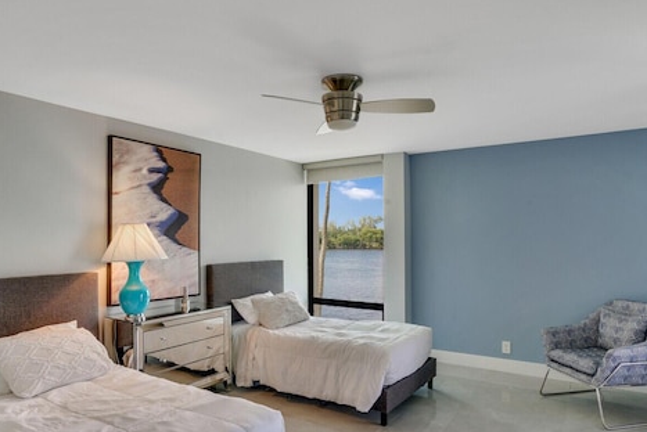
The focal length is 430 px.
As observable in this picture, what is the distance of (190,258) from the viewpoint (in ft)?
13.3

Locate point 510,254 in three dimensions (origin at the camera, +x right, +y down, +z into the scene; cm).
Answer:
(198, 41, 453)

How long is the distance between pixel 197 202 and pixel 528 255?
339cm

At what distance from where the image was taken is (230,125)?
3794mm

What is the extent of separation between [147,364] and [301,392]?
1267 mm

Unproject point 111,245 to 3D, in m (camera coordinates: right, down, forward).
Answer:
(-1.60, 0.23, 3.25)

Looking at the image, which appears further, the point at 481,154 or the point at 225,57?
the point at 481,154

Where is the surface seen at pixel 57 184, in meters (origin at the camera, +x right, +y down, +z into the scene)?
(-1.93, -0.22, 3.16)

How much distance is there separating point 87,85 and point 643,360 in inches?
171

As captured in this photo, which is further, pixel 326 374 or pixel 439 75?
pixel 326 374

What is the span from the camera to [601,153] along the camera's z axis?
13.5 ft

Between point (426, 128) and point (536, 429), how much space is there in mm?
2596

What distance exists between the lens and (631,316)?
145 inches

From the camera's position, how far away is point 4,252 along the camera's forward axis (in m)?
2.86

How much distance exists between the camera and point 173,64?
8.19 feet

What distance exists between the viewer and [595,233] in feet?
13.5

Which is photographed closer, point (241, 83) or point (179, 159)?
point (241, 83)

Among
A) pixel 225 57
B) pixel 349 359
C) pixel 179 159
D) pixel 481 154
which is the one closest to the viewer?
pixel 225 57

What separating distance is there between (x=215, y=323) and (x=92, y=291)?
3.42 ft

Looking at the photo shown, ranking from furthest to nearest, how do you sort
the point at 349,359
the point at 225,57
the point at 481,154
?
the point at 481,154 → the point at 349,359 → the point at 225,57

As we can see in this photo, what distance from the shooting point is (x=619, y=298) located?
13.1ft

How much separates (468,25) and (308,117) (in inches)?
64.9

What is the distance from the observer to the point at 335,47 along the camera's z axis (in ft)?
7.52
